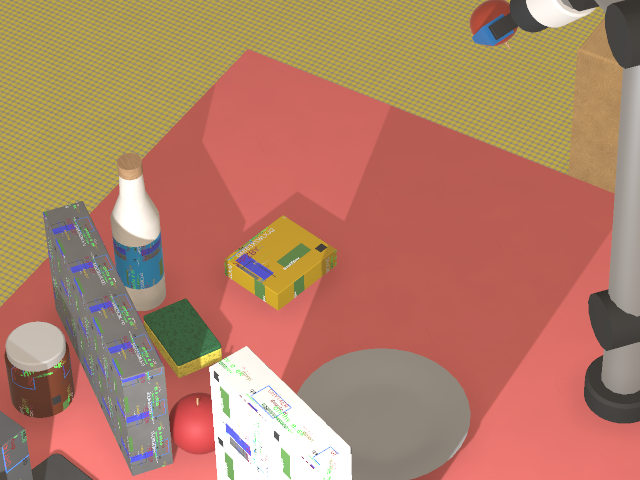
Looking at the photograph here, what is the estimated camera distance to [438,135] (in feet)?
11.176

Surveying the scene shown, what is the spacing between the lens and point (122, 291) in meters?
2.971

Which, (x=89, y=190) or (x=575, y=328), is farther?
(x=89, y=190)

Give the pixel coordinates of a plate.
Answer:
(390, 411)

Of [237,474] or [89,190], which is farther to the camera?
[89,190]

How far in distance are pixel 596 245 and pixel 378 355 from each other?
0.349m

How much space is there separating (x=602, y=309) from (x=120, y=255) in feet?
1.996

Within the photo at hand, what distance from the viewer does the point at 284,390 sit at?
2.713m

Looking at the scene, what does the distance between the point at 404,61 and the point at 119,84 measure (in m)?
0.559

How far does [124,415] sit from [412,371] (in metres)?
0.379

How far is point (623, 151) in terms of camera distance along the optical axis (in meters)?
2.775

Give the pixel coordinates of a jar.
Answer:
[39, 370]

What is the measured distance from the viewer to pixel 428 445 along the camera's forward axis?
3011mm

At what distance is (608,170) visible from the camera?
15.188 ft

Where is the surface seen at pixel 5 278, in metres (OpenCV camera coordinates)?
(-0.567, 0.069, 4.552)

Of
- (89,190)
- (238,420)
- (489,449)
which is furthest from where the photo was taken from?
(89,190)

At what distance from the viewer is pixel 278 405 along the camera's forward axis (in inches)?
106.20

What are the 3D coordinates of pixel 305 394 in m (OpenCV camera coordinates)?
(-0.018, 0.187, 3.060)

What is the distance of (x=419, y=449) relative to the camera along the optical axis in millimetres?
3010
